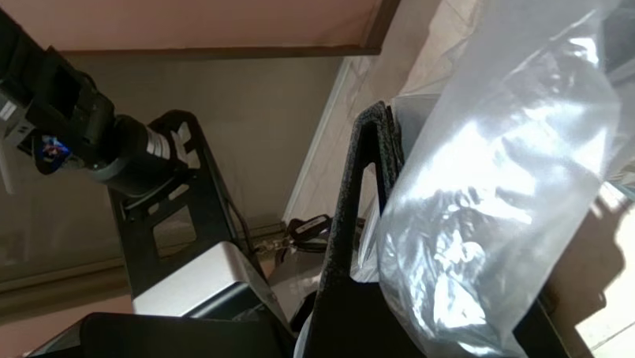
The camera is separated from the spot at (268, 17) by 821 millimeters.
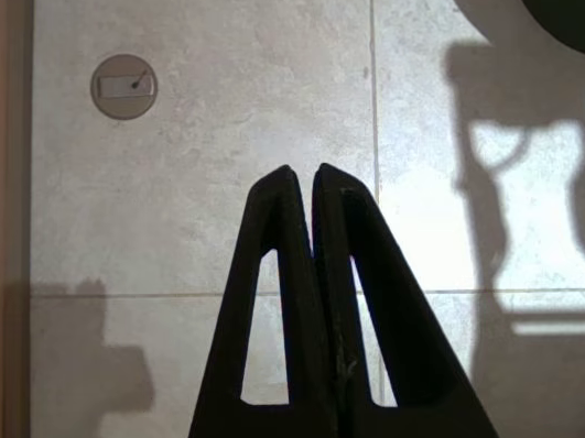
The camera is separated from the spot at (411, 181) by 639 millimeters.
